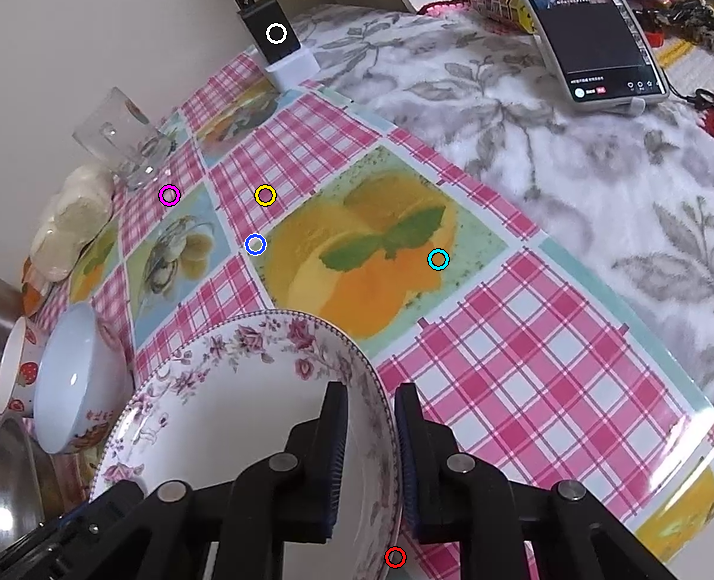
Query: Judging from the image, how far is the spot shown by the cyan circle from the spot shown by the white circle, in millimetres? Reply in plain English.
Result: Somewhere around 285 mm.
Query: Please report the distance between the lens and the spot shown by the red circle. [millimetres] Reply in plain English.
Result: 119 mm.
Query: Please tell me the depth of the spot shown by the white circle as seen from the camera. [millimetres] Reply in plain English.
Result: The camera is 285 mm from the spot shown by the white circle.
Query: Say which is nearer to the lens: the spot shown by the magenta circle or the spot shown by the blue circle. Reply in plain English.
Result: The spot shown by the blue circle is in front.
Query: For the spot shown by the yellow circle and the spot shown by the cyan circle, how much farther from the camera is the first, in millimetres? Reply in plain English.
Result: 81 mm, approximately.
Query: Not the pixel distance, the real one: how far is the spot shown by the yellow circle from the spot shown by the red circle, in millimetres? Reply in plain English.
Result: I'd say 238 mm.
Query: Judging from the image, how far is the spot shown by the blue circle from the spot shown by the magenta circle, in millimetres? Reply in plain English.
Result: Around 164 mm, point to point.
